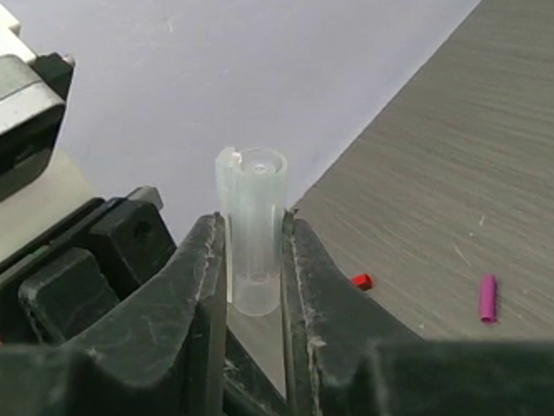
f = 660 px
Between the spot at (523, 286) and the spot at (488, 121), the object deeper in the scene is the spot at (488, 121).
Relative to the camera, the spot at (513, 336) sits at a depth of 546 millimeters.
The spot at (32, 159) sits 199 millimeters from the camera.
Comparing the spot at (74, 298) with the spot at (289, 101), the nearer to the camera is the spot at (74, 298).
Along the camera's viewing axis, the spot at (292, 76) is 833 millimeters out.
